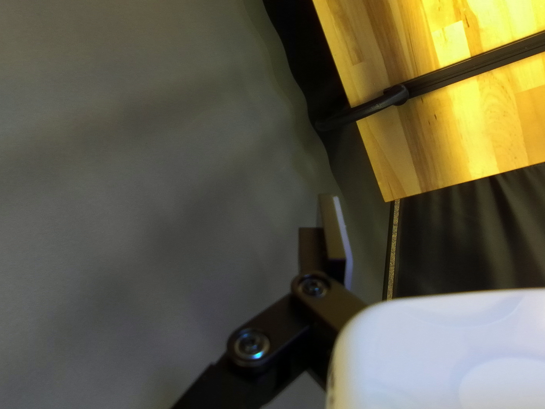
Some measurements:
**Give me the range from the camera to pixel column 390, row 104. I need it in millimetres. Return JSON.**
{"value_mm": 516}

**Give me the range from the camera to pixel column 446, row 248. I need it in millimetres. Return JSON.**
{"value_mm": 621}

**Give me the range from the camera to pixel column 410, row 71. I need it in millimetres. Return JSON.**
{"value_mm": 518}

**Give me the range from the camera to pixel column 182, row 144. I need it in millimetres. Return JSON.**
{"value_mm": 401}

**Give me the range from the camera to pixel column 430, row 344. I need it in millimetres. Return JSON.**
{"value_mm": 68}

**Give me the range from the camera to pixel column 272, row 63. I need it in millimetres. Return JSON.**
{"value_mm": 611}

